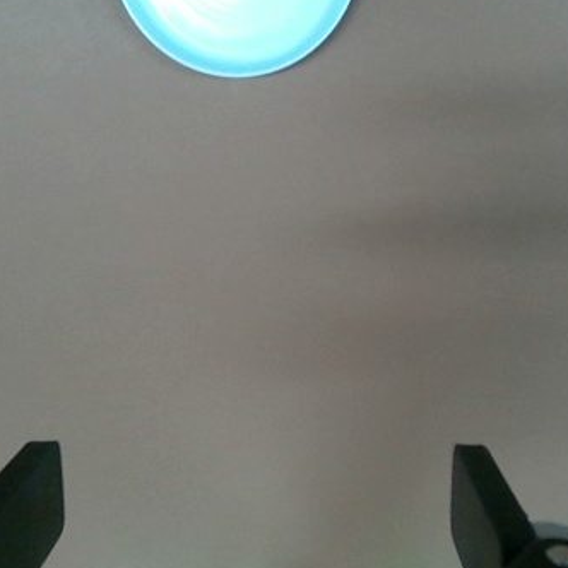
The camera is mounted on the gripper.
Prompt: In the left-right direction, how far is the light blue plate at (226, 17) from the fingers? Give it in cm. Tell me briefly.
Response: Maybe 4.5 centimeters to the left.

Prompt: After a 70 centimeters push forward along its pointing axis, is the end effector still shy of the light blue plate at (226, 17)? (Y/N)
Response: N

